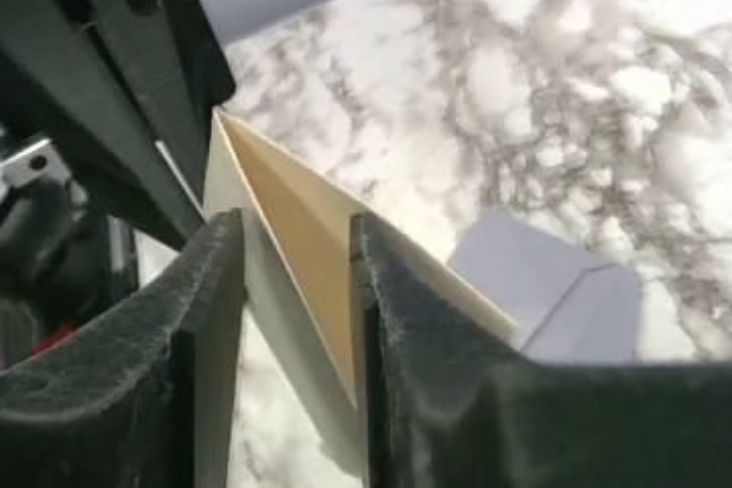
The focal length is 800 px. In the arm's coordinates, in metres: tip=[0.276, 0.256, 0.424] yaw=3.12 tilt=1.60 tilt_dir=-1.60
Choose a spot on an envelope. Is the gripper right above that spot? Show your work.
Envelope: pixel (295, 210)
Going straight down, the gripper lands at: (322, 266)
Offset right in the image ≈ -0.004 m
Offset up in the image ≈ 0.011 m
Image right, in the arm's axes = (cos(yaw), sin(yaw)) = (cos(3.12), sin(3.12)) = (-1.000, 0.022)
Image up, in the arm's axes = (-sin(yaw), cos(yaw)) = (-0.022, -1.000)
Move = offset right × image right + offset up × image up = -0.004 × (-1.000, 0.022) + 0.011 × (-0.022, -1.000) = (0.004, -0.011) m
New position = tip + move = (0.276, 0.256) + (0.004, -0.011) = (0.280, 0.245) m
Length of the move = √(0.004² + (-0.011)²) = 0.012 m
Lined up (within 0.02 m)? 0.012 < 0.02, so yes
